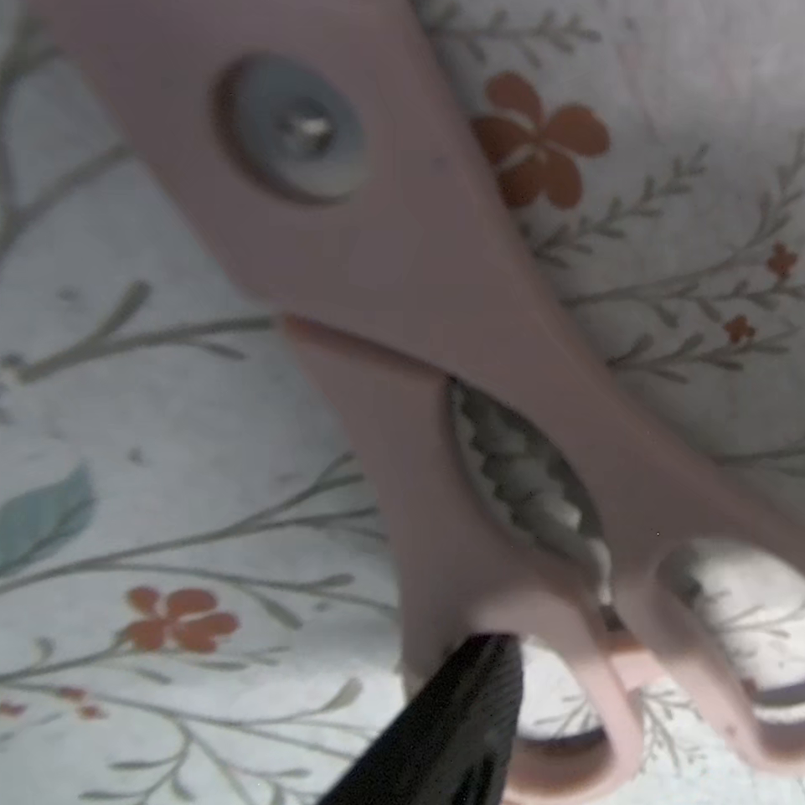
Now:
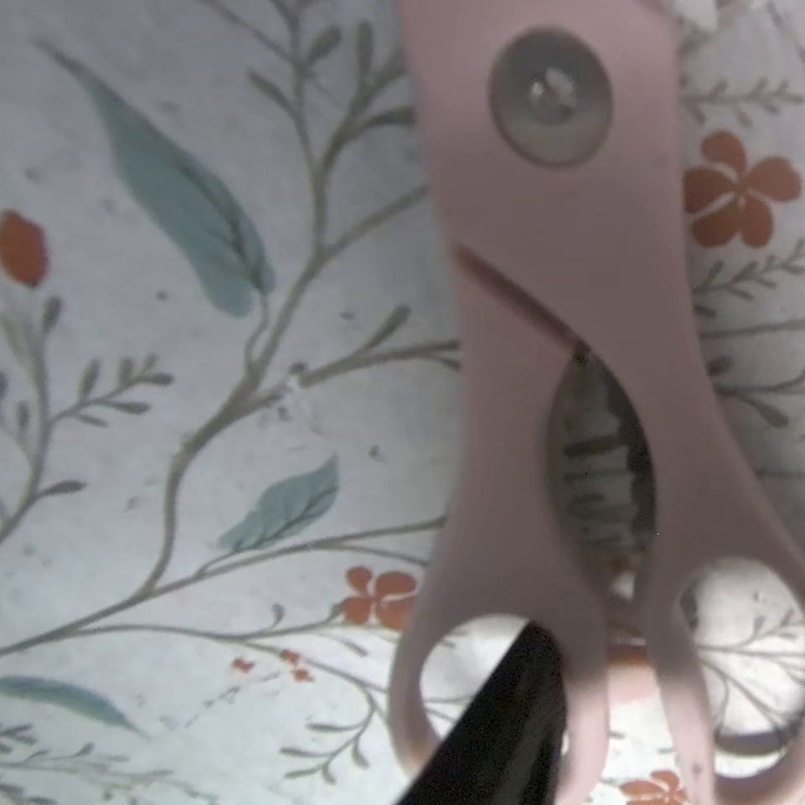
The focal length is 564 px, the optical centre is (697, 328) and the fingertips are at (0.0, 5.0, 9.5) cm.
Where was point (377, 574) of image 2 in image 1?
[166, 593]
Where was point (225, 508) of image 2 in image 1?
out of view
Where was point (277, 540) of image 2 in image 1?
[26, 565]
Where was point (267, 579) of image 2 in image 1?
[22, 610]
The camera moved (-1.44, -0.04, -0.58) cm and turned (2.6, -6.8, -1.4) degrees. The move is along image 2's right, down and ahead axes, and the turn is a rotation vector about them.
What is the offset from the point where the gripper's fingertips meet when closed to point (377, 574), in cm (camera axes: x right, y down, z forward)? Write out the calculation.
Same point in image 1: (166, 593)
Lens distortion: small
With the camera's turn undone = (166, 593) rotated by (-2.6, 6.8, 1.4) degrees = (265, 586)
Parallax in x = 265 − 377 = -112 px
Pixels from centre = 265 − 697 = -432 px
Depth = (focal length × move right − pixels from centre × move ahead) ÷ parallax = (564 × (-1.44) − (-432) × (-0.58)) ÷ (-112) = (-812.16 − 250.56) ÷ (-112) = -1062.72 ÷ (-112) = 9.5 cm
Right of the camera ≈ -5.4 cm
Down from the camera ≈ 3.9 cm
From the fingertips = (right, down, depth) − fingertips = (-5.4, 3.9, 9.5) − (0.0, 5.0, 9.5) = (-5.4, -1.1, 0.0) cm
If I closed now, would that point be between the fingertips? no
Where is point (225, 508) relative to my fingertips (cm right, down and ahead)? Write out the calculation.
Same point in image 1: out of view, so can't triangulate
Depth ≈ 8.8 cm
Right of the camera ≈ -7.4 cm
Down from the camera ≈ 2.6 cm
From the fingertips = (right, down, depth) − fingertips = (-7.4, 2.6, 8.8) − (0.0, 5.0, 9.5) = (-7.4, -2.4, -0.7) cm
If I closed now, would that point be between the fingertips? no
